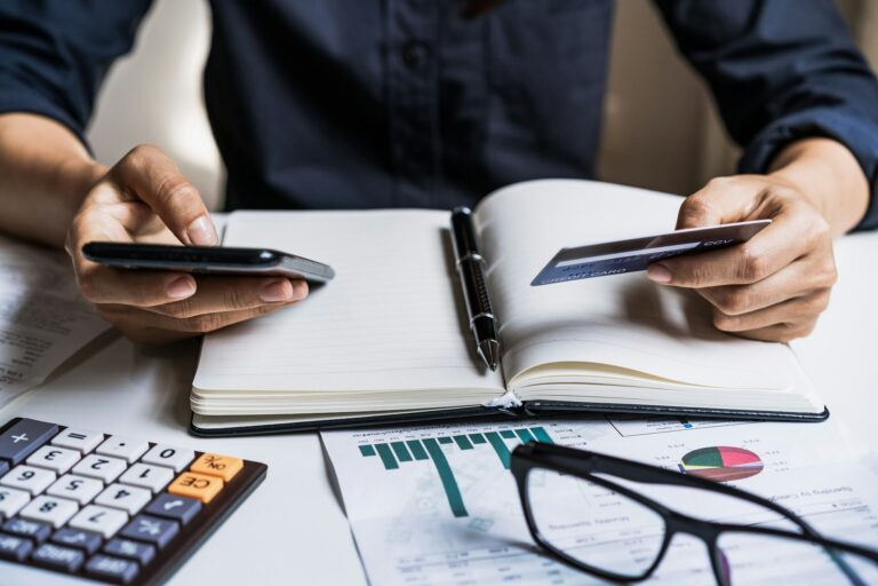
The real-world length of the credit card at pixel column 643, row 252 comes to approximately 8.9 centimetres.
A grasp on the black pen requires a jaw opening of about 1.0 centimetres.
The depth of the black smartphone at pixel column 206, row 261 is 44.9 centimetres.
From the lens, the open notebook is about 50.2 centimetres away.
